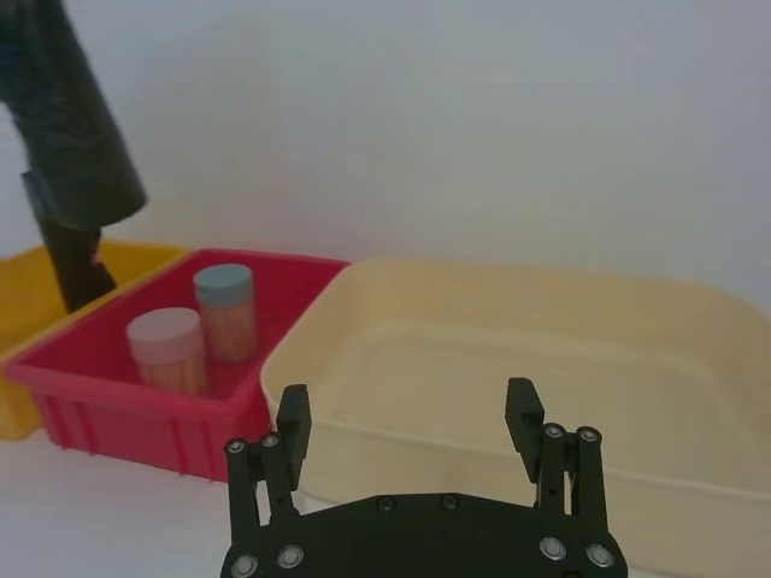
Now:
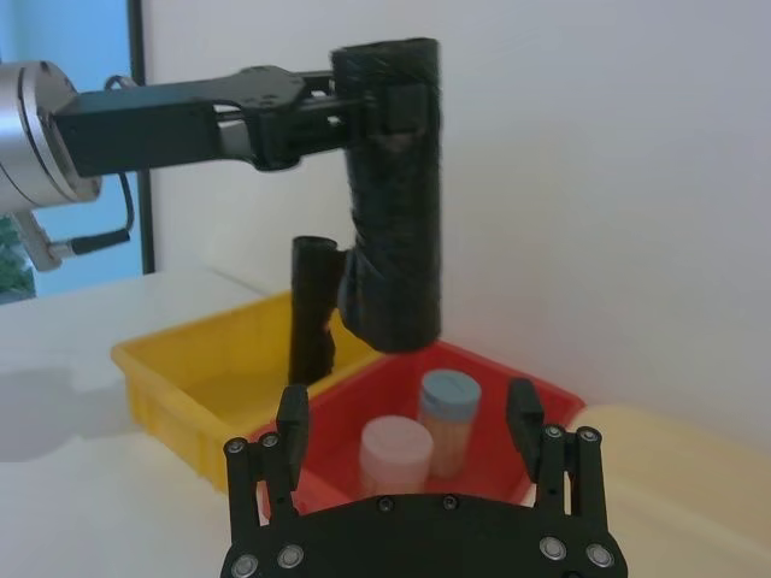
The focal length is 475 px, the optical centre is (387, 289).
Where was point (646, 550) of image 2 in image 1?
[420, 366]
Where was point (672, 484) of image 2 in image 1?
[438, 312]
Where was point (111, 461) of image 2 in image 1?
out of view
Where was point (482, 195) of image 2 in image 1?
[226, 95]
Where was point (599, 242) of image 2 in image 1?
[339, 119]
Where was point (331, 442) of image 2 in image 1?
[117, 363]
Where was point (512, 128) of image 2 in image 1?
[234, 19]
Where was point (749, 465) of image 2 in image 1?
[487, 278]
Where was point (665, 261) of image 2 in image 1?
[395, 124]
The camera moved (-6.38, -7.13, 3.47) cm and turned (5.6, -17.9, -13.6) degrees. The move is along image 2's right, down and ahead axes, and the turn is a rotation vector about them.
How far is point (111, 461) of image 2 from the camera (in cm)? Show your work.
Match in image 1: out of view, so can't triangulate
Estimated depth ≈ 40.3 cm
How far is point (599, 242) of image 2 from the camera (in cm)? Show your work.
Match in image 1: (339, 119)
Lens distortion: small
Without the rotation = (339, 119) rotated by (-5.6, 17.9, 13.6) degrees = (523, 177)
Parallax in x = 523 - 599 = -76 px
Pixels from centre = 523 - 387 = 136 px
Depth = (focal length · move right - pixels from centre · move ahead) / parallax = (475 · (-6.38) - 136 · 3.47) / (-76) = (-3030.5 - 471.92) / (-76) = -3502.42 / (-76) = 46.1 cm
